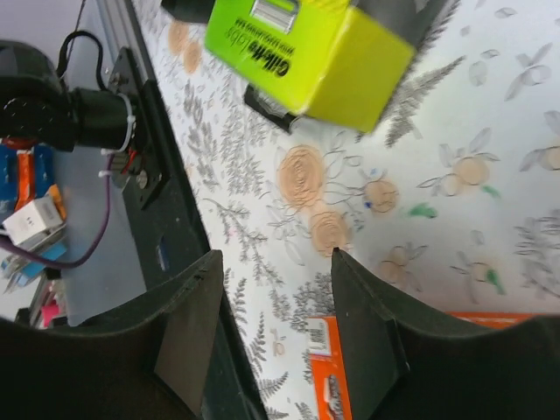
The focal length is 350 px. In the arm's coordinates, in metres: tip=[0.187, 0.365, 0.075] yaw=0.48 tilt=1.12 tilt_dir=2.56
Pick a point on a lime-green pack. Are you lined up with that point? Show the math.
Lime-green pack: pixel (331, 59)
Going straight down, the gripper lands at: (353, 251)
Error right in the picture ~ 0.026 m (measured in the arm's xy plane; from this camera angle, the point appears left of the landing spot)
Error up in the picture ~ 0.080 m
Picture right, in the arm's axes = (cos(yaw), sin(yaw)) = (cos(0.48), sin(0.48)) = (0.887, 0.462)
Picture up, in the arm's axes = (-sin(yaw), cos(yaw)) = (-0.462, 0.887)
Move = error right * picture right + error up * picture up = 0.026 * (0.887, 0.462) + 0.080 * (-0.462, 0.887) = (-0.014, 0.083) m
Goal = tip + move = (0.187, 0.365) + (-0.014, 0.083) = (0.173, 0.448) m
Length of the move = sqrt((-0.014)**2 + 0.083**2) = 0.084 m
Lined up (within 0.02 m)? 0.084 >= 0.02, so no
